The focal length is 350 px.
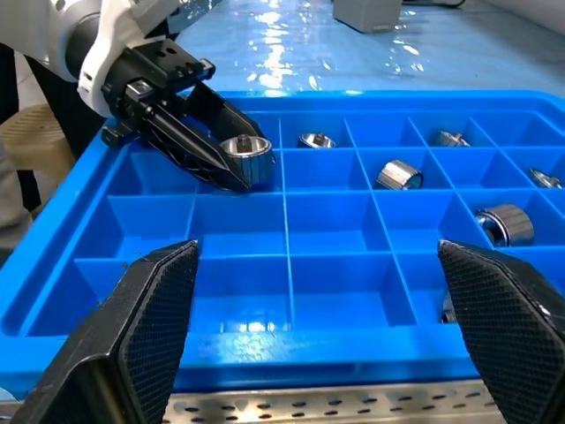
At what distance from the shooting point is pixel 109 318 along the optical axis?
0.063m

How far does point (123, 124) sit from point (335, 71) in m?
0.344

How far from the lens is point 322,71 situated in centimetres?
47.3

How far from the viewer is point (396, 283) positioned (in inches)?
6.85

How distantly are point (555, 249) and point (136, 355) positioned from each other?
212 millimetres

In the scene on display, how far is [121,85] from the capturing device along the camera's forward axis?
0.198 meters

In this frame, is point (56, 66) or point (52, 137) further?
point (52, 137)

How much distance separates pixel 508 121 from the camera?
28.3 cm

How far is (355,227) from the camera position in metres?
0.227

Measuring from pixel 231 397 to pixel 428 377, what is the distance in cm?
7.6

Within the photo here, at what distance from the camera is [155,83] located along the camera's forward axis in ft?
0.645

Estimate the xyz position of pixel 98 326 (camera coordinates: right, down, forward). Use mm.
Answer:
(-31, 20, 61)

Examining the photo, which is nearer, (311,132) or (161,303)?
(161,303)

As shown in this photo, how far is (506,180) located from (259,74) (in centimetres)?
33.0

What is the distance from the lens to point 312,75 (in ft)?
1.513

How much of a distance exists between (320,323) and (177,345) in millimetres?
115

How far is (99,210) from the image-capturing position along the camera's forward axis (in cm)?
20.2

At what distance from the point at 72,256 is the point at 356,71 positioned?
42.7cm

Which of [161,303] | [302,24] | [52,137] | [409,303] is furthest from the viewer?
[52,137]

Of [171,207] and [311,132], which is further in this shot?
[311,132]

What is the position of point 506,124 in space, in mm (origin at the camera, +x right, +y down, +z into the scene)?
(191, -74, 285)

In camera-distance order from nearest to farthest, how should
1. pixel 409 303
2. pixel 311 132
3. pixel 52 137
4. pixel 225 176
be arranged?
pixel 409 303 < pixel 225 176 < pixel 311 132 < pixel 52 137

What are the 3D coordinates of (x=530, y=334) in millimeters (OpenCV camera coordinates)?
(48, 23, 65)
